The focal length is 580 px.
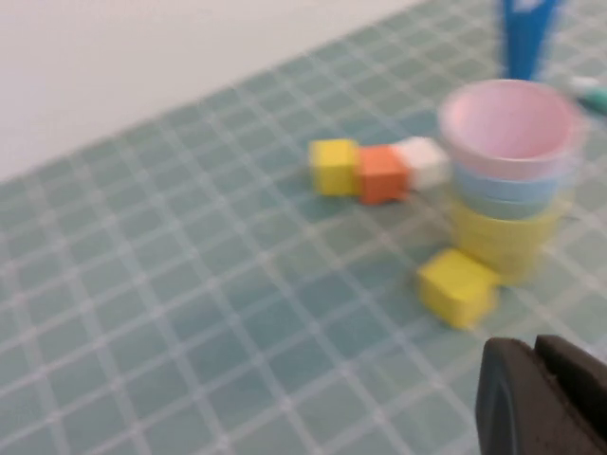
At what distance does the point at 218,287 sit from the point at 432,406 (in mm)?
193

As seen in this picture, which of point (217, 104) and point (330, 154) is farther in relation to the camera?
point (217, 104)

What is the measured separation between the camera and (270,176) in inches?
22.10

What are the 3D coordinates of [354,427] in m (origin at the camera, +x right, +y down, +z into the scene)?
(0.033, 0.127, 0.380)

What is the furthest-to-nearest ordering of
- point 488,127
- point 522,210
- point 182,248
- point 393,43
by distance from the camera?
1. point 393,43
2. point 182,248
3. point 488,127
4. point 522,210

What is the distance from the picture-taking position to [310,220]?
0.51 meters

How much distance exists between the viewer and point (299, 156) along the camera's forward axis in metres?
0.58

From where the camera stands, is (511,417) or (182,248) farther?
(182,248)

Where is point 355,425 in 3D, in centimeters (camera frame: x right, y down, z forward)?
(3.3, 12.6, 38.1)

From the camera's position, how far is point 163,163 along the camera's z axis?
0.59m

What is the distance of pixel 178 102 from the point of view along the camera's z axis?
0.66m

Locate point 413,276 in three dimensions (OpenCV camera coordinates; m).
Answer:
(0.087, 0.034, 0.458)

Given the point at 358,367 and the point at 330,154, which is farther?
the point at 330,154

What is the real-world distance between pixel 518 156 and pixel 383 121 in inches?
8.74

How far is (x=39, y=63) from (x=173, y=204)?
190mm

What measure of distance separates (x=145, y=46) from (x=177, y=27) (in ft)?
0.13

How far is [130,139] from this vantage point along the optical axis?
625 millimetres

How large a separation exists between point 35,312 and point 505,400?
0.46m

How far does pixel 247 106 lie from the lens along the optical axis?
64.6cm

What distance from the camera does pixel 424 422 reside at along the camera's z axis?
37.7cm

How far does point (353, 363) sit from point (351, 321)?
3.5cm

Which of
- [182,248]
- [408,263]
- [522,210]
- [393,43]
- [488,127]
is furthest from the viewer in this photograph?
[393,43]

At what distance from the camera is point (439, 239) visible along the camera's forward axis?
482 mm
